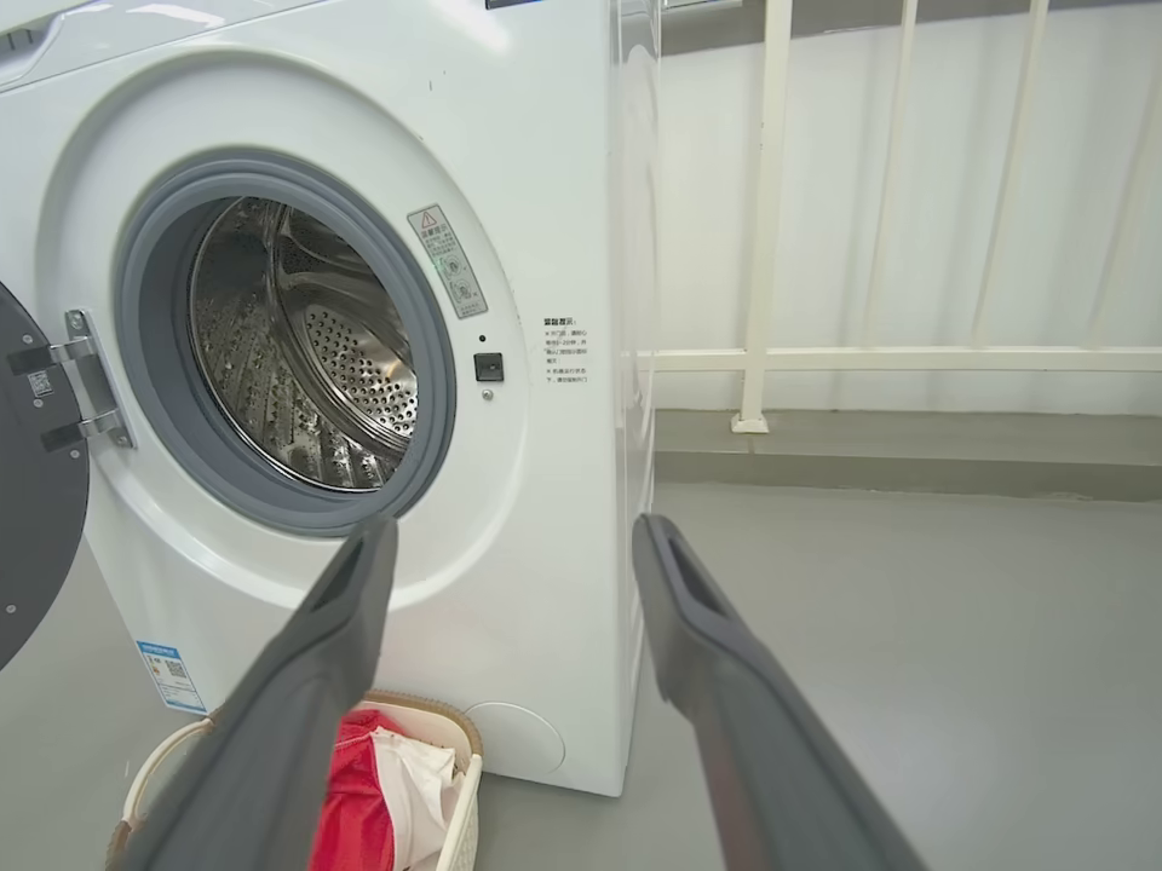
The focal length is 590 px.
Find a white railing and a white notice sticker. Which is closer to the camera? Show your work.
White railing: pixel (757, 358), depth ≈ 120.7 cm
White notice sticker: pixel (429, 221), depth ≈ 40.8 cm
Comparison: 40.8 < 120.7
Closer: white notice sticker
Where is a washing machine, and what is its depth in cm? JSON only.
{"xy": [272, 328], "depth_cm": 85.1}
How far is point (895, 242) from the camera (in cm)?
109.9
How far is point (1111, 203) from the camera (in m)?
0.98
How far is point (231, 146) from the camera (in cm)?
42.7
